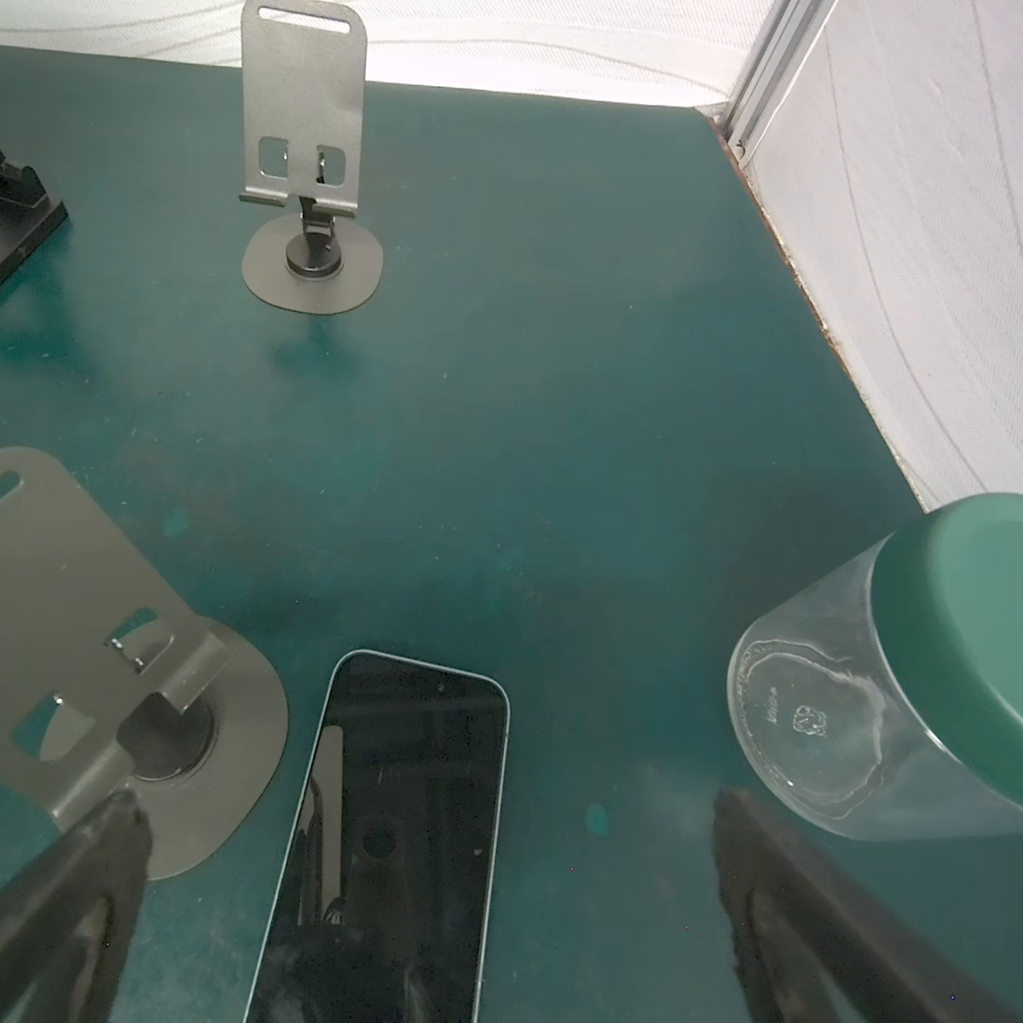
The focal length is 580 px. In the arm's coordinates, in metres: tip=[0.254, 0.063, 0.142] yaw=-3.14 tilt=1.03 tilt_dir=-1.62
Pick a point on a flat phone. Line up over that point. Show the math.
Flat phone: at (383, 851)
Where the gripper would land: (388, 855)
Error right in the picture: about -0.001 m
Error up in the picture: about 0.001 m
Picture right, in the arm's axes = (cos(yaw), sin(yaw)) = (cos(-3.14), sin(-3.14)) = (-1.000, -0.002)
Picture up, in the arm's axes = (-sin(yaw), cos(yaw)) = (0.002, -1.000)
Move = error right * picture right + error up * picture up = -0.001 * (-1.000, -0.002) + 0.001 * (0.002, -1.000) = (0.001, -0.001) m
Target = tip + move = (0.254, 0.063) + (0.001, -0.001) = (0.255, 0.062) m
Distance to move = sqrt(0.001^2 + (-0.001)^2) = 0.001 m
Already lined up (within 0.02 m)? 0.001 < 0.02, so yes
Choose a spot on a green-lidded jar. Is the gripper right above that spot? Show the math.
Green-lidded jar: at (967, 674)
Where the gripper would land: (388, 855)
Error right in the picture: about 0.141 m
Error up in the picture: about 0.033 m
Picture right, in the arm's axes = (cos(yaw), sin(yaw)) = (cos(-3.14), sin(-3.14)) = (-1.000, -0.002)
Picture up, in the arm's axes = (-sin(yaw), cos(yaw)) = (0.002, -1.000)
Move = error right * picture right + error up * picture up = 0.141 * (-1.000, -0.002) + 0.033 * (0.002, -1.000) = (-0.141, -0.033) m
Target = tip + move = (0.254, 0.063) + (-0.141, -0.033) = (0.113, 0.030) m
Distance to move = sqrt((-0.141)^2 + (-0.033)^2) = 0.145 m
Lined up (within 0.02 m)? 0.145 >= 0.02, so no
